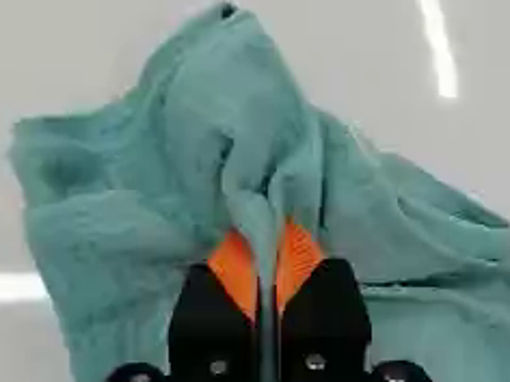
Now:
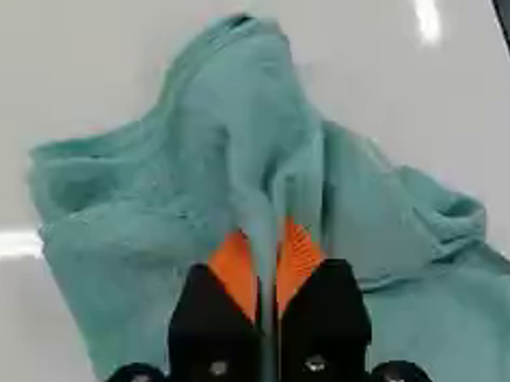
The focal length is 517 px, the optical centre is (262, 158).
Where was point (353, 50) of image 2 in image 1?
[432, 127]
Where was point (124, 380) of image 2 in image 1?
on the gripper
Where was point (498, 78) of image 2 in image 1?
out of view
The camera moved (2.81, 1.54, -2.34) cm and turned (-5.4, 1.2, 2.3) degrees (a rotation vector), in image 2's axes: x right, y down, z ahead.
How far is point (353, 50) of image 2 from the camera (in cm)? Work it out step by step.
Same point in image 1: (432, 127)
Lens distortion: small
With the camera's turn undone = (432, 127) rotated by (5.4, -1.2, -2.3) degrees = (419, 71)
Shift in x = 419 − 353 = 66 px
Pixels from centre = 419 − 262 = 157 px
Depth = (focal length × move right − pixels from centre × move ahead) / shift = (517 × 2.81 − 157 × (-2.34)) / 66 = (1452.77 − (-367.38)) / 66 = 1820.15 / 66 = 27.6 cm
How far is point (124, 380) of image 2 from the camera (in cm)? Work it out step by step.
Same point in image 1: it moves with the camera, so can't triangulate
Depth ≈ 12.3 cm
